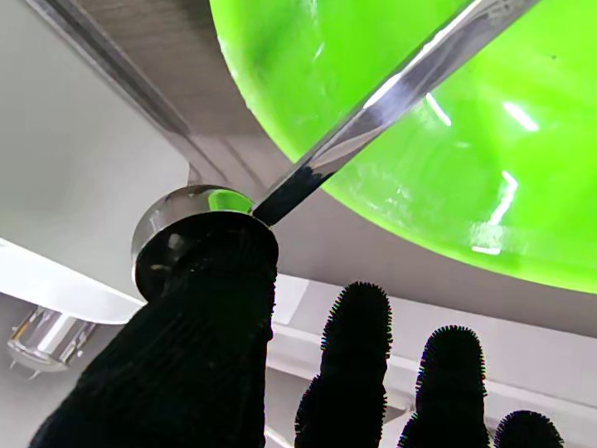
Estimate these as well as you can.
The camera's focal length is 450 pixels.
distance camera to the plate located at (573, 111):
0.15 metres
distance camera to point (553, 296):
0.31 metres
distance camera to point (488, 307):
0.38 metres
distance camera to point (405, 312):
0.43 metres
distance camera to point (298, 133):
0.13 metres
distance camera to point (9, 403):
0.54 metres
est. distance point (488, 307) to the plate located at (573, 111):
0.26 metres
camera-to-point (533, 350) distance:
0.37 metres
